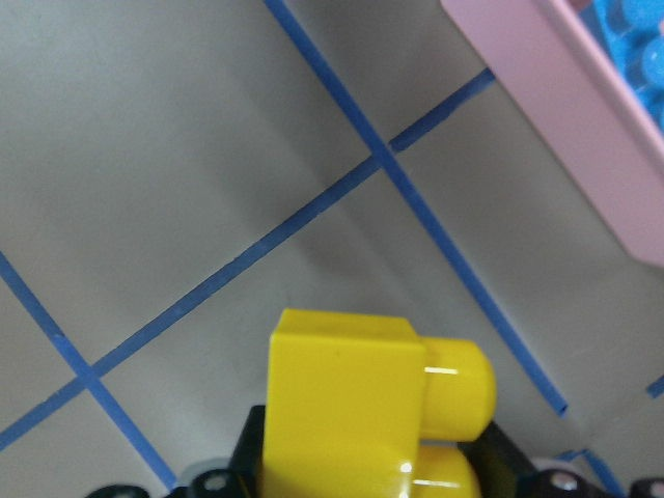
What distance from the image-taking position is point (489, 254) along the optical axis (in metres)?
0.313

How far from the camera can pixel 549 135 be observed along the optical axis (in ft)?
0.953

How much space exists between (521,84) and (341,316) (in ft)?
0.668

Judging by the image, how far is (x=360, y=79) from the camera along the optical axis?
0.999 ft

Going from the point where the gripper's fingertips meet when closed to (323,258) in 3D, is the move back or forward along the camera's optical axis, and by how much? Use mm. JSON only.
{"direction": "forward", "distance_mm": 152}

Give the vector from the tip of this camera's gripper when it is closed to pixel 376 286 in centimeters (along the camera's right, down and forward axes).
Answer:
(1.5, -3.4, 15.4)

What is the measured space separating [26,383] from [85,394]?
4.0 cm

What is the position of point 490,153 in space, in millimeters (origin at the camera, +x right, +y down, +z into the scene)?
(100, -63, 308)

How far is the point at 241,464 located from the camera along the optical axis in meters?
0.120

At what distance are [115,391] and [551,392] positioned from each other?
0.290 m

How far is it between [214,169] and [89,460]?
8.38 inches

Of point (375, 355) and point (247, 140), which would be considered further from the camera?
point (247, 140)

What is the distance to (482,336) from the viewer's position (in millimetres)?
315

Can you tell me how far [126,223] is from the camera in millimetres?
314

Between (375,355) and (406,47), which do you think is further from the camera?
(406,47)

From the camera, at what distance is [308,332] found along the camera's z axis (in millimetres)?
132

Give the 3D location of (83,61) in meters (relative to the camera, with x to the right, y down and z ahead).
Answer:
(-0.161, -0.121, 0.308)

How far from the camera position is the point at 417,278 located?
314 millimetres

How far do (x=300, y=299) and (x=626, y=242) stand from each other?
0.673 ft

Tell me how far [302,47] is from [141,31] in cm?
10.4

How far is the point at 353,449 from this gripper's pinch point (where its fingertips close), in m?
0.033

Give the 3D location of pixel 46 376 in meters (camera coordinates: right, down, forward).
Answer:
(-0.193, 0.084, 0.320)

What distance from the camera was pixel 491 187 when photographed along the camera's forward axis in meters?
0.310

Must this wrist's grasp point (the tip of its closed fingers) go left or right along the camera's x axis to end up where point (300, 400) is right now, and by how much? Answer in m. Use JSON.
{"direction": "left", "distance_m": 0.022}
